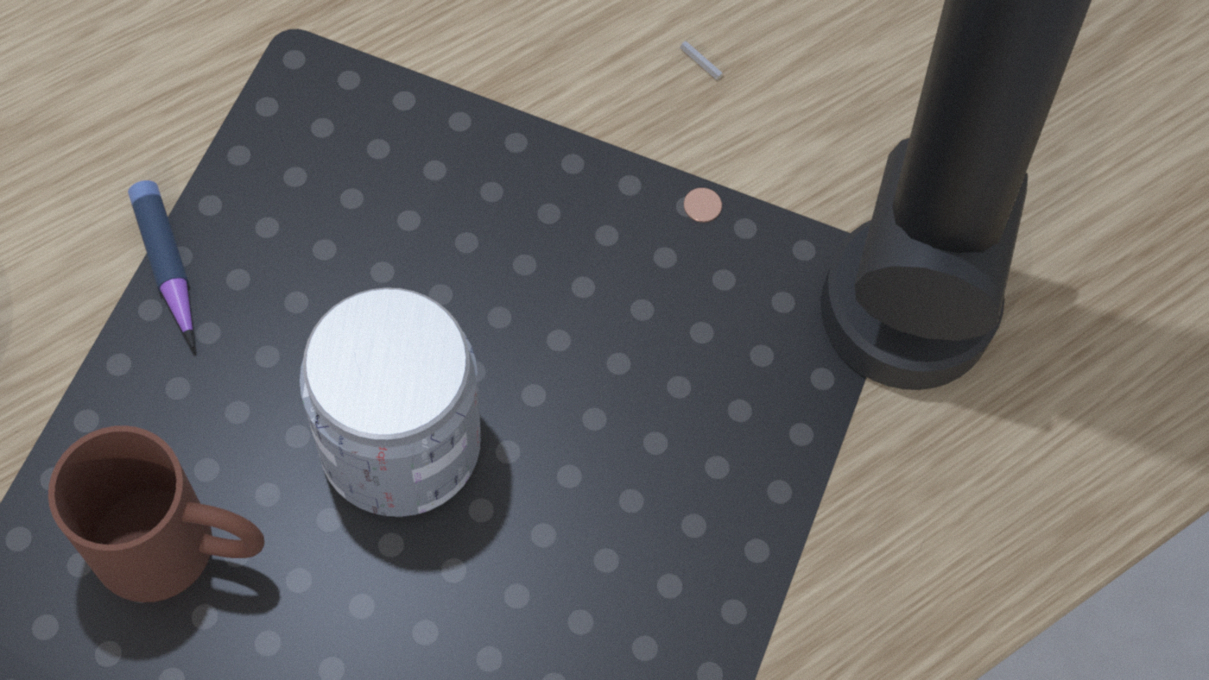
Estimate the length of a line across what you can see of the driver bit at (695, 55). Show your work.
Physical span ≈ 3.3 cm
Edges: (681, 43), (720, 77)
Span in the image = √((720 − 681)² + (77 − 43)²) = 52 px
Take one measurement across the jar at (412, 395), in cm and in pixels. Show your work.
Physical span ≈ 8.6 cm
Edges: (310, 426), (476, 377)
Span in the image = √((476 − 310)² + (426 − 377)²) = 173 px
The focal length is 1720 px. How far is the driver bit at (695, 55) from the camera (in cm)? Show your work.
Distance = focal length × physical span / span in the image = 1720 × 3.3 / 52 = 109.2 cm
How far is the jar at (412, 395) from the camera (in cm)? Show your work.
Distance = focal length × physical span / span in the image = 1720 × 8.6 / 173 = 85.5 cm
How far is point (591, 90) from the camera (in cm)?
106.1
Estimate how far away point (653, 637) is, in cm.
92.1
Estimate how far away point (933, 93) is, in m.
0.78
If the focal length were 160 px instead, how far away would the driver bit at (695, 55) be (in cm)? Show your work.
Distance = focal length × physical span / span in the image = 160 × 3.3 / 52 = 10.2 cm
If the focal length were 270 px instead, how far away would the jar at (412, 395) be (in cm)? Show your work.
Distance = focal length × physical span / span in the image = 270 × 8.6 / 173 = 13.4 cm
